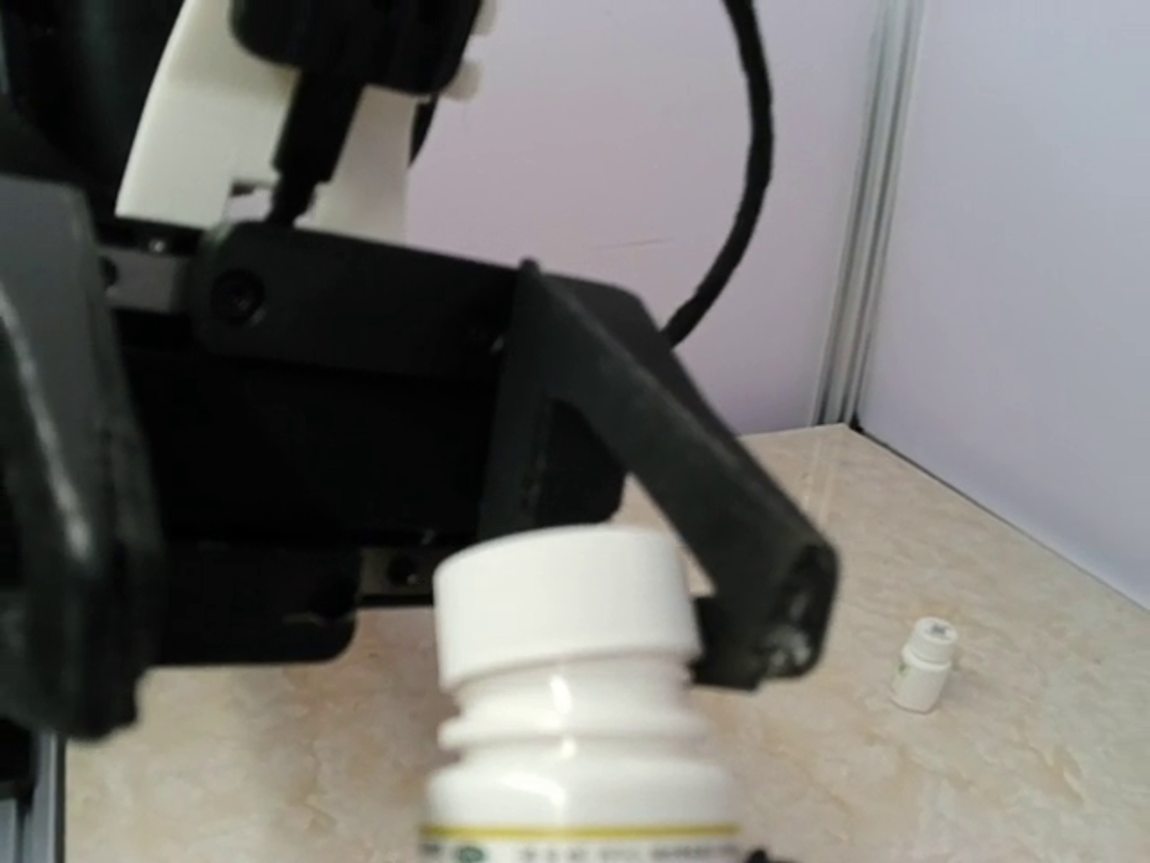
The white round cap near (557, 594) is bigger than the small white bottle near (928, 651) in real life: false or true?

false

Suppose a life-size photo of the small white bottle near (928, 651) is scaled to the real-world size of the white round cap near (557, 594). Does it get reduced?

yes

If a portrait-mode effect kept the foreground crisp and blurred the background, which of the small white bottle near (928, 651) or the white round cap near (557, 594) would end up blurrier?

the small white bottle

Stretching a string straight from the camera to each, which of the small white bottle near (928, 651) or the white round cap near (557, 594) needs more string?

the small white bottle

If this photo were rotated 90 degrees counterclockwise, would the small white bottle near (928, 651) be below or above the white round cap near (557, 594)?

above

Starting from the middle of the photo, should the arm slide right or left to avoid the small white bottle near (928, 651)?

left

